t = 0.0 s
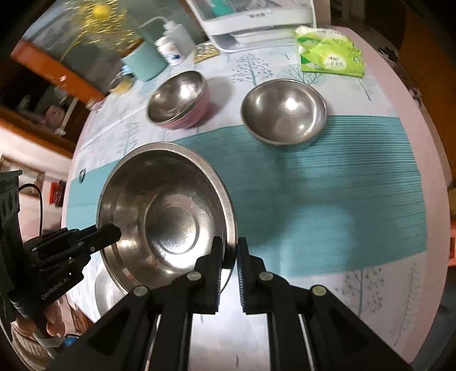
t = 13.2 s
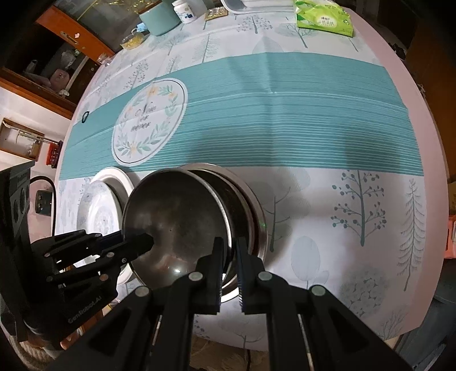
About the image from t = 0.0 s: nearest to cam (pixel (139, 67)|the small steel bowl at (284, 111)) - The small steel bowl at (284, 111)
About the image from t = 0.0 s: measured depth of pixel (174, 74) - 14.7 inches
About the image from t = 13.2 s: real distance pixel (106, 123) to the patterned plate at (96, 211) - 9.0 inches
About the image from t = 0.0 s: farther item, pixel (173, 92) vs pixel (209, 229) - Pixel (173, 92)
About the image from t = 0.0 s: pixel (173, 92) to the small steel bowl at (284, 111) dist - 8.1 inches
